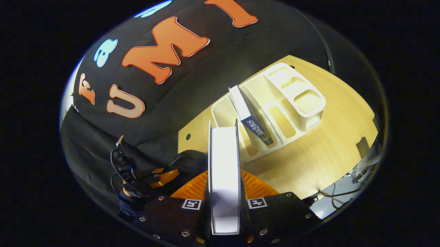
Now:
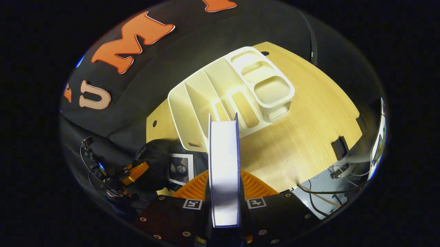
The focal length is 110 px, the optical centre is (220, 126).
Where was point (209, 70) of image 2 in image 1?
[249, 85]
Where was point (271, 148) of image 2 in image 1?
[307, 154]
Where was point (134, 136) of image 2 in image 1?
[163, 148]
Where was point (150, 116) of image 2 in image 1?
[182, 130]
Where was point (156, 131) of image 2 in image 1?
[189, 144]
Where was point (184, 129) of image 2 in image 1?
hidden
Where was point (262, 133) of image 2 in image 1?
[299, 142]
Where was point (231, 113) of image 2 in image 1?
[270, 125]
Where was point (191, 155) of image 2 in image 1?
hidden
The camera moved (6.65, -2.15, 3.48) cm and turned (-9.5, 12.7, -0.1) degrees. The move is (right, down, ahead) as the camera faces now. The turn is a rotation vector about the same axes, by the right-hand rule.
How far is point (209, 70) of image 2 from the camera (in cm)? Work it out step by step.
Same point in image 1: (249, 85)
Lens distortion: too large to triangulate
Depth ≈ 30.6 cm
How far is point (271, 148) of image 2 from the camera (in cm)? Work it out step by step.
Same point in image 1: (307, 154)
Lens distortion: too large to triangulate
Depth ≈ 30.4 cm
